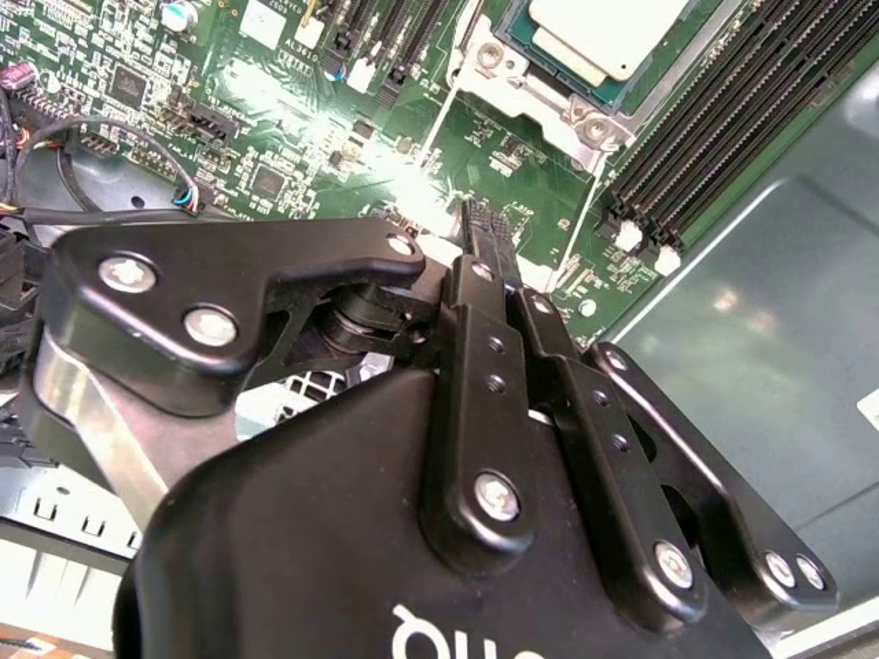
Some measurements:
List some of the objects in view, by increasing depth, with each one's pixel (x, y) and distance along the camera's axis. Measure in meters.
1. black memory slot: [348, 36], 0.180 m
2. black memory slot: [425, 22], 0.185 m
3. black memory slot: [834, 63], 0.188 m
4. black memory slot: [724, 118], 0.200 m
5. black cable: [44, 133], 0.203 m
6. green motherboard: [245, 98], 0.204 m
7. black memory slot: [648, 157], 0.209 m
8. black cable: [30, 216], 0.212 m
9. black cable: [65, 169], 0.219 m

